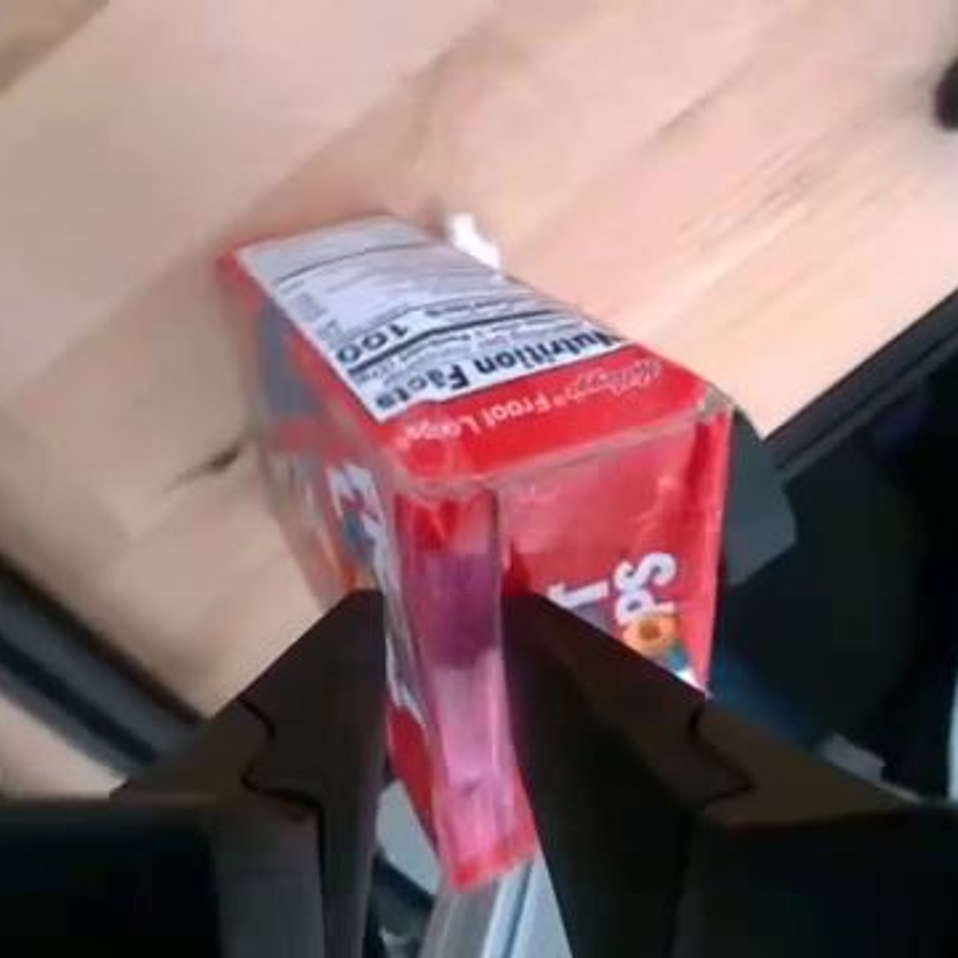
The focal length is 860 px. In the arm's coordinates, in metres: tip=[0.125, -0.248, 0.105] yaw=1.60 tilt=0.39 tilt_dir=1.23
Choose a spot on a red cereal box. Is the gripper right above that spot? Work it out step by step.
Red cereal box: at (485, 506)
Going straight down, the gripper lands at: (451, 636)
Gap right in the picture ≈ 0.002 m
Gap up in the picture ≈ 0.021 m
Picture right, in the arm's axes = (cos(yaw), sin(yaw)) = (cos(1.60), sin(1.60)) = (-0.029, 1.000)
Picture up, in the arm's axes = (-sin(yaw), cos(yaw)) = (-1.000, -0.029)
Move = gap right · picture right + gap up · picture up = 0.002 · (-0.029, 1.000) + 0.021 · (-1.000, -0.029) = (-0.021, 0.001) m
Target = tip + move = (0.125, -0.248) + (-0.021, 0.001) = (0.104, -0.247) m
Length of the move = √((-0.021)² + 0.001²) = 0.021 m
Lined up (within 0.02 m)? 0.021 ≥ 0.02, so no
